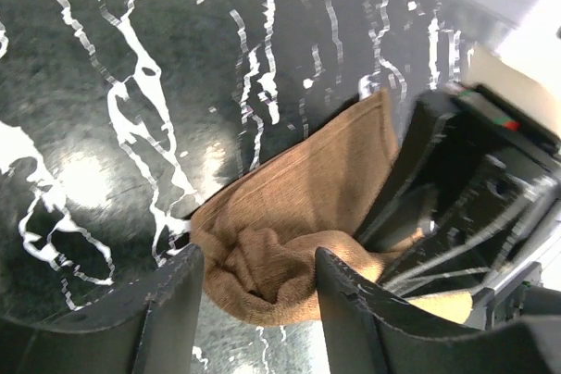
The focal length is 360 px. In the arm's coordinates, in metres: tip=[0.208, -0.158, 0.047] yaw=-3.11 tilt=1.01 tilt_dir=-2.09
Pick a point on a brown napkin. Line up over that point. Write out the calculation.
Brown napkin: at (259, 230)
Where the gripper would land: (216, 244)
Gap right in the picture ≈ 0.024 m
Gap up in the picture ≈ 0.005 m
Picture right, in the arm's axes = (cos(yaw), sin(yaw)) = (cos(-3.11), sin(-3.11)) = (-1.000, -0.032)
Picture up, in the arm's axes = (-sin(yaw), cos(yaw)) = (0.032, -1.000)
Move = gap right × picture right + gap up × picture up = 0.024 × (-1.000, -0.032) + 0.005 × (0.032, -1.000) = (-0.024, -0.006) m
New position = tip + move = (0.208, -0.158) + (-0.024, -0.006) = (0.184, -0.164) m
Distance to move = √((-0.024)² + (-0.006)²) = 0.025 m
Lined up before moving (within 0.02 m)? 0.025 ≥ 0.02, so no
